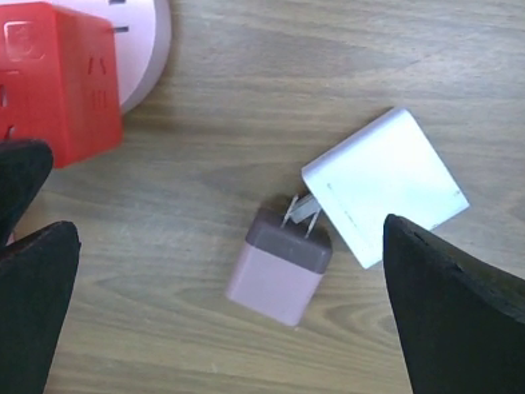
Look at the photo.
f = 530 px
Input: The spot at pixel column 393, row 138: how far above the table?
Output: Its height is 3.2 centimetres.
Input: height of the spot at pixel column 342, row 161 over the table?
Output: It's 3.1 centimetres up.
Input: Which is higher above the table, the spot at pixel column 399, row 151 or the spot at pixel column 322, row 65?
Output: The spot at pixel column 399, row 151 is higher.
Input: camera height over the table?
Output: The camera is at 26.7 centimetres.
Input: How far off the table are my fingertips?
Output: The tips are 12.4 centimetres up.
